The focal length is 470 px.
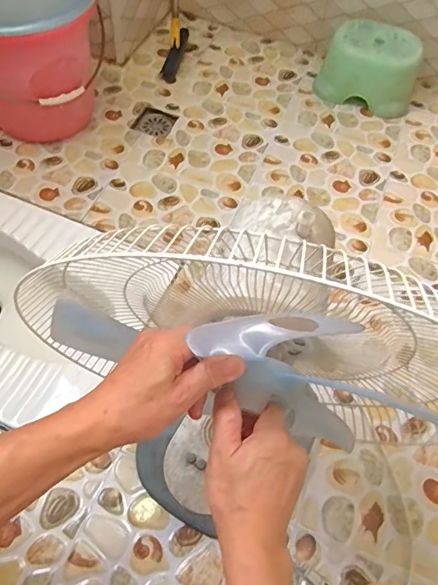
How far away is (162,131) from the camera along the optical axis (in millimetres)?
1165

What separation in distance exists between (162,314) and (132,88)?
3.224 ft

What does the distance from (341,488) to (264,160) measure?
0.743 metres

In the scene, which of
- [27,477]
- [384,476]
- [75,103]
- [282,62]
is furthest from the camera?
[282,62]

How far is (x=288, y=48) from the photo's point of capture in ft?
4.477

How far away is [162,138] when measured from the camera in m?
1.148

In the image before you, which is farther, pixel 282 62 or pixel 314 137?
pixel 282 62

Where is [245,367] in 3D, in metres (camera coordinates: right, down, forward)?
(0.022, 0.062, 0.382)

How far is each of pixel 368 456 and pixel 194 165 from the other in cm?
72.4

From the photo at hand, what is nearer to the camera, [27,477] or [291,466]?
[27,477]

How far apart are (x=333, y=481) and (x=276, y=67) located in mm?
1095

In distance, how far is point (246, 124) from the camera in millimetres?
1179

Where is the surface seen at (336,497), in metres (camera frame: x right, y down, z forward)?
(0.185, 0.321, 0.730)

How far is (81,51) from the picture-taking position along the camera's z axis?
0.958m

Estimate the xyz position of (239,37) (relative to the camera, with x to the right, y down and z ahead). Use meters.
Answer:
(0.061, -0.759, 1.387)

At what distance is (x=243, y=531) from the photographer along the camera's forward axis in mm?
340

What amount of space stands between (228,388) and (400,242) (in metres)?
0.751

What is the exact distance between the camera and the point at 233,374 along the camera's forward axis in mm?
378

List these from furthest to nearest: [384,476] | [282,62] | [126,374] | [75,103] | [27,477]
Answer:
[282,62]
[75,103]
[384,476]
[126,374]
[27,477]

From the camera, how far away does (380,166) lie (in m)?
1.133

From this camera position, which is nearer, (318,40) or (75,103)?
(75,103)

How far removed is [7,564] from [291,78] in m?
1.272

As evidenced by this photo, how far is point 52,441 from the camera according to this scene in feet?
1.037
